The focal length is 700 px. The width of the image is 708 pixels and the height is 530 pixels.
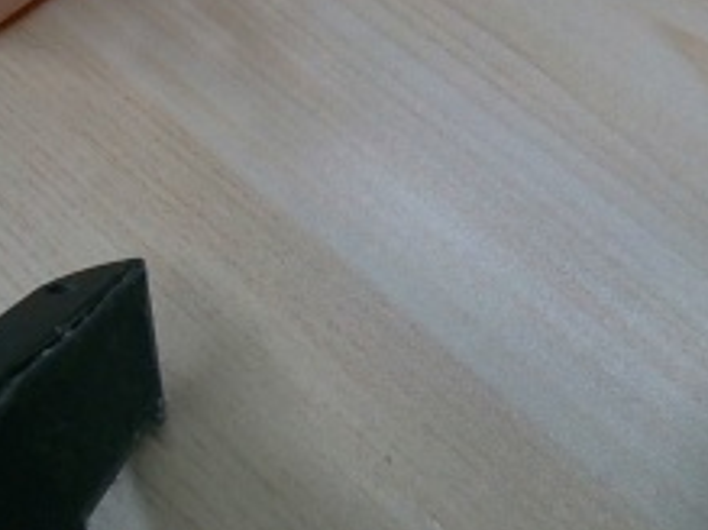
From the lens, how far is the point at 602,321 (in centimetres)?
10.4

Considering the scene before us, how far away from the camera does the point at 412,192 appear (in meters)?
0.116

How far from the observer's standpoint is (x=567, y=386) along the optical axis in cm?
10.1

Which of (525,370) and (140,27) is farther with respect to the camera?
(140,27)

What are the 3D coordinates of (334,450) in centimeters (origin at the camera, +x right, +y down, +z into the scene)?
(-0.2, 2.6, 10.2)

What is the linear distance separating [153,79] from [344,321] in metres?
0.059

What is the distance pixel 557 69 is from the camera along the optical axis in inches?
4.81

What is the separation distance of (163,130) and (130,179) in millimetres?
10

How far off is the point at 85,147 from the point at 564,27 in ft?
0.289

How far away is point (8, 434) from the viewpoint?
65 millimetres

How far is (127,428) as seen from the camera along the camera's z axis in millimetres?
84

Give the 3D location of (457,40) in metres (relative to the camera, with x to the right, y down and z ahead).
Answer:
(0.019, -0.041, 0.127)

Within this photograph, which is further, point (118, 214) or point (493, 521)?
point (118, 214)

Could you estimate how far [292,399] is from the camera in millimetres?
105

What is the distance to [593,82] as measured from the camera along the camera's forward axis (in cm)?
12.0

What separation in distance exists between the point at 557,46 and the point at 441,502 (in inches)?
3.22

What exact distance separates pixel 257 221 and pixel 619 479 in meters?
0.068

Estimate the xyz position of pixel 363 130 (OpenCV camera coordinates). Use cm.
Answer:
(0.2, -2.3, 12.1)

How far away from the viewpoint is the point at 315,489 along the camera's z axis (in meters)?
0.100

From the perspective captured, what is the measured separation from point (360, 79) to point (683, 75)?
0.058 meters
